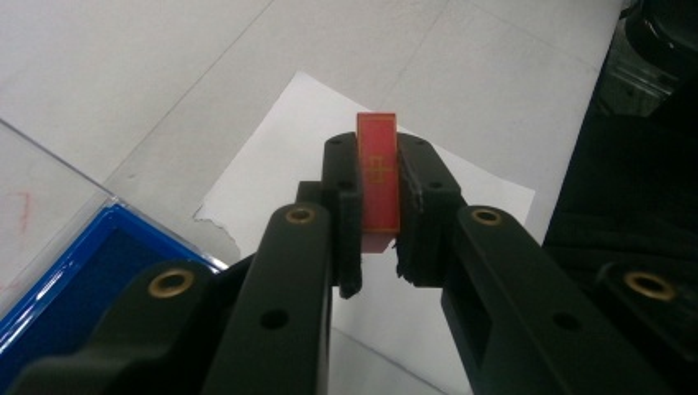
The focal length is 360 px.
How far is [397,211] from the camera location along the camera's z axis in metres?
0.104

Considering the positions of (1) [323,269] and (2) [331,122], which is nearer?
(1) [323,269]

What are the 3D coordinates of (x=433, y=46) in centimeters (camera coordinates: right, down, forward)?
(5.2, -9.3, 22.0)

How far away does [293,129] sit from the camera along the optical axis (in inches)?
7.43

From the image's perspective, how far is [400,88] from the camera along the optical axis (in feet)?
0.677

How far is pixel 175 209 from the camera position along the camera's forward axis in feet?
0.548

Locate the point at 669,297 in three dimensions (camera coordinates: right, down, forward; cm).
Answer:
(5.5, 1.7, 6.1)

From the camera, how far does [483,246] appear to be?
0.231 ft

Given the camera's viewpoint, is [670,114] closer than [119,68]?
No

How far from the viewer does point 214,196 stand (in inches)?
6.73

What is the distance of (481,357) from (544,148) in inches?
6.63

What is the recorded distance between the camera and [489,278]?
0.064m

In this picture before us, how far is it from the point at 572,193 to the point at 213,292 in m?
0.238

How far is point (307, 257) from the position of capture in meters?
0.067

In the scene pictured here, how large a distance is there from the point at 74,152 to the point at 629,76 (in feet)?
4.764

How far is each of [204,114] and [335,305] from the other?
118mm

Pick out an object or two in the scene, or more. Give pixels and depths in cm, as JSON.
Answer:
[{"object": "blue tray", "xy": [61, 285], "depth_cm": 13.6}, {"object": "red tile", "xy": [377, 175], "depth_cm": 10.7}]

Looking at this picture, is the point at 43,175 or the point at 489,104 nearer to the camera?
the point at 43,175
